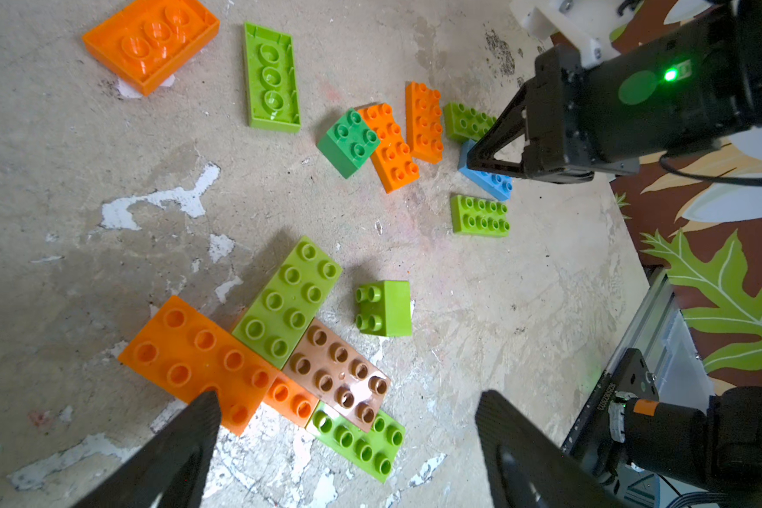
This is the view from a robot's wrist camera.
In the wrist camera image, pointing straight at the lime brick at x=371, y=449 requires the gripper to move down.
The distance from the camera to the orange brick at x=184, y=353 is 133 millimeters.
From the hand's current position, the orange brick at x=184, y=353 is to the left.
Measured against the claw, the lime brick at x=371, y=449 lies right.
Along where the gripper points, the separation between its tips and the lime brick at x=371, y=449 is 41 millimeters.
